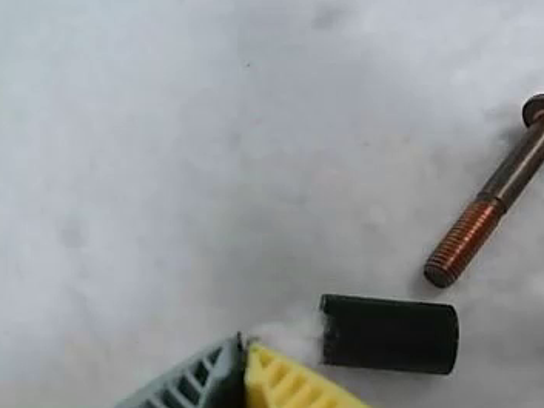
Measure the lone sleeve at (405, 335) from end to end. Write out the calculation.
Actual span ≈ 3.3 cm
Endpoints: (323, 329), (459, 340)
Span in pixels = √((459 - 323)² + (340 - 329)²) = 136 px
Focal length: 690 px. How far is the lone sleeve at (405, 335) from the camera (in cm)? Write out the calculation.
Depth = focal length × actual span / span in pixels = 690 × 3.3 / 136 = 16.7 cm
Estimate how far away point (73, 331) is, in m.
0.18
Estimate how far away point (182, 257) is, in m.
0.19
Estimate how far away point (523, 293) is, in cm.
19.0
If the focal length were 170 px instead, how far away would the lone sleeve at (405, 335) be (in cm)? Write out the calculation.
Depth = focal length × actual span / span in pixels = 170 × 3.3 / 136 = 4.1 cm
